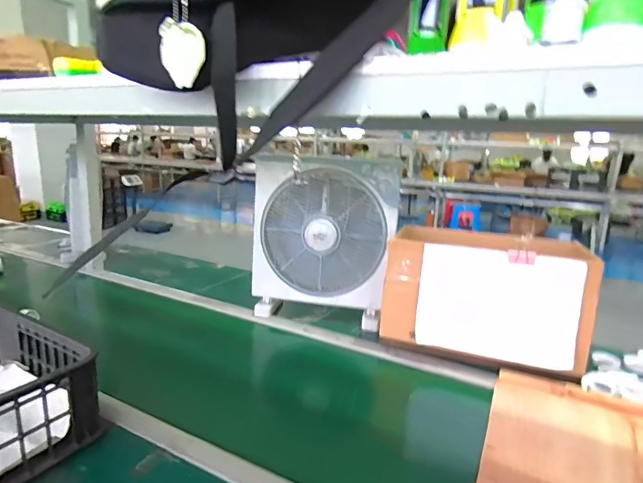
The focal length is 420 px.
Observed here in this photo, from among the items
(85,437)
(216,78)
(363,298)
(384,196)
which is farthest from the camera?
(363,298)

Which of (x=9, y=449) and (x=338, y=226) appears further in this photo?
(x=338, y=226)

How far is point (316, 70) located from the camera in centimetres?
44.2

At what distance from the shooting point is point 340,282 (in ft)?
3.67

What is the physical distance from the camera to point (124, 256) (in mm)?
1534

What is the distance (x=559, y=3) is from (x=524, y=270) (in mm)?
581

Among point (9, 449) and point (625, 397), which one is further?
point (625, 397)

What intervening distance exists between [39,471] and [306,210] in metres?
0.73

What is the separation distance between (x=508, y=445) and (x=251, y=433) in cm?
85.1

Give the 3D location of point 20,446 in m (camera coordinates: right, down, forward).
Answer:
(-0.397, 0.269, 0.549)

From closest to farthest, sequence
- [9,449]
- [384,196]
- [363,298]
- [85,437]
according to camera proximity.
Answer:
[9,449]
[85,437]
[384,196]
[363,298]

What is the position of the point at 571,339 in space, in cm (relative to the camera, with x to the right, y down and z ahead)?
(47.8, 18.7, 79.7)

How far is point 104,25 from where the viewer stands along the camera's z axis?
0.45 m

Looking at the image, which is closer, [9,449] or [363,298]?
[9,449]

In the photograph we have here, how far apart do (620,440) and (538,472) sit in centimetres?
19.3

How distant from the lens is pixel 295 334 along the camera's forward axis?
42.43 inches

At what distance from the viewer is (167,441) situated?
2.238ft

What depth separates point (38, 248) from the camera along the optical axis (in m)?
1.79

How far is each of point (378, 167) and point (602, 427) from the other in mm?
696

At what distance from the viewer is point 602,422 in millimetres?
721

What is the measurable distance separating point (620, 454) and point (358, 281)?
62.3cm

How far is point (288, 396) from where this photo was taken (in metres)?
1.22

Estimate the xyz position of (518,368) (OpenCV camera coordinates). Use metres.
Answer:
(0.401, 0.258, 0.849)
